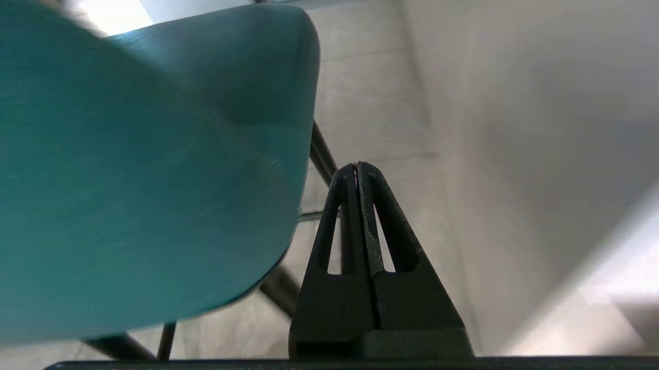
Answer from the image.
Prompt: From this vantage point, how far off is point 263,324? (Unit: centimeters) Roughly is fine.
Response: Around 78 cm.

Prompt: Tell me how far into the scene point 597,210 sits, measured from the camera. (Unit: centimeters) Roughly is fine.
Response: Around 20 cm.

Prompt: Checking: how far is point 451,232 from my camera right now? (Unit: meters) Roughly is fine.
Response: Around 0.83 m.

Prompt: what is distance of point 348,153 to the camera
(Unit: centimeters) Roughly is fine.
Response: Around 106 cm.

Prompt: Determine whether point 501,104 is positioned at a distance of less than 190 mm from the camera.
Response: No.

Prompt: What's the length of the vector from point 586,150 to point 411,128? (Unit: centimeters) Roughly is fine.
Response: Around 89 cm.

